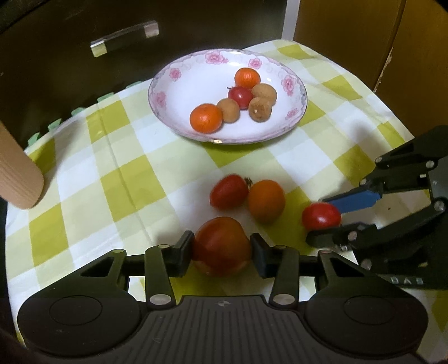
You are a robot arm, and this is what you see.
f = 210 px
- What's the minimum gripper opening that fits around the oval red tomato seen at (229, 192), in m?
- I'd say 0.027 m.
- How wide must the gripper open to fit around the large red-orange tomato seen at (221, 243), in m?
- roughly 0.037 m
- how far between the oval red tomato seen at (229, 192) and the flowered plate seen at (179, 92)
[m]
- Estimated: 0.154 m.
